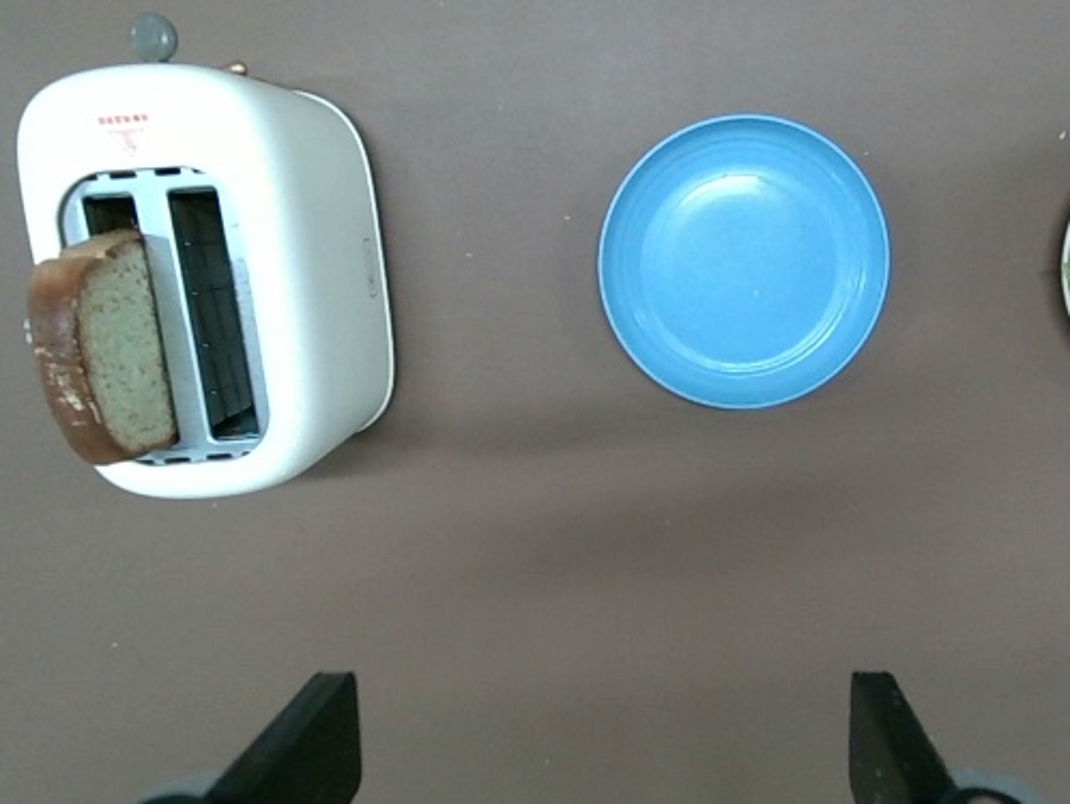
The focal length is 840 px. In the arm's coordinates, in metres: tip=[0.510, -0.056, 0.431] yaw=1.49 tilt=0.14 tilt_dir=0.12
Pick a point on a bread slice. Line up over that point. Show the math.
Bread slice: at (91, 306)
Going straight down, the gripper lands at: (628, 330)
Gap right in the picture ~ -0.238 m
Gap up in the picture ~ 0.051 m
Picture right, in the arm's axes = (cos(yaw), sin(yaw)) = (cos(1.49), sin(1.49)) = (0.081, 0.997)
Picture up, in the arm's axes = (-sin(yaw), cos(yaw)) = (-0.997, 0.081)
Move = gap right * picture right + gap up * picture up = -0.238 * (0.081, 0.997) + 0.051 * (-0.997, 0.081) = (-0.070, -0.233) m
New position = tip + move = (0.510, -0.056) + (-0.070, -0.233) = (0.440, -0.289) m
Distance to move = sqrt((-0.070)**2 + (-0.233)**2) = 0.243 m
Lined up before moving (within 0.02 m)? 0.243 >= 0.02, so no
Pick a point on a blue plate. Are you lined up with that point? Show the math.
Blue plate: at (746, 256)
Going straight down, the gripper lands at: (628, 330)
Gap right in the picture ~ 0.083 m
Gap up in the picture ~ 0.048 m
Picture right, in the arm's axes = (cos(yaw), sin(yaw)) = (cos(1.49), sin(1.49)) = (0.081, 0.997)
Picture up, in the arm's axes = (-sin(yaw), cos(yaw)) = (-0.997, 0.081)
Move = gap right * picture right + gap up * picture up = 0.083 * (0.081, 0.997) + 0.048 * (-0.997, 0.081) = (-0.041, 0.087) m
New position = tip + move = (0.510, -0.056) + (-0.041, 0.087) = (0.469, 0.031) m
Distance to move = sqrt((-0.041)**2 + 0.087**2) = 0.096 m
Lined up (within 0.02 m)? 0.096 >= 0.02, so no
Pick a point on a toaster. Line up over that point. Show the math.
Toaster: at (239, 173)
Going straight down, the gripper lands at: (628, 330)
Gap right in the picture ~ -0.188 m
Gap up in the picture ~ 0.108 m
Picture right, in the arm's axes = (cos(yaw), sin(yaw)) = (cos(1.49), sin(1.49)) = (0.081, 0.997)
Picture up, in the arm's axes = (-sin(yaw), cos(yaw)) = (-0.997, 0.081)
Move = gap right * picture right + gap up * picture up = -0.188 * (0.081, 0.997) + 0.108 * (-0.997, 0.081) = (-0.123, -0.179) m
New position = tip + move = (0.510, -0.056) + (-0.123, -0.179) = (0.387, -0.235) m
Distance to move = sqrt((-0.123)**2 + (-0.179)**2) = 0.217 m
Lined up before moving (within 0.02 m)? 0.217 >= 0.02, so no
